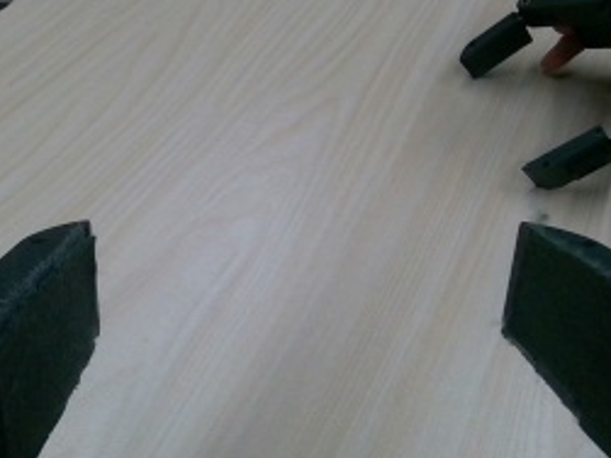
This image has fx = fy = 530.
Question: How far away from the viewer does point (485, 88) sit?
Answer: That's 34.7 cm.

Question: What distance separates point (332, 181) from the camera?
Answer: The camera is 29.2 cm from point (332, 181).

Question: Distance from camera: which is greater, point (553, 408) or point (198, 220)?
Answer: My answer is point (198, 220).

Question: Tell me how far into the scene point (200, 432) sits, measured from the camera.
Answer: Approximately 21.0 cm.

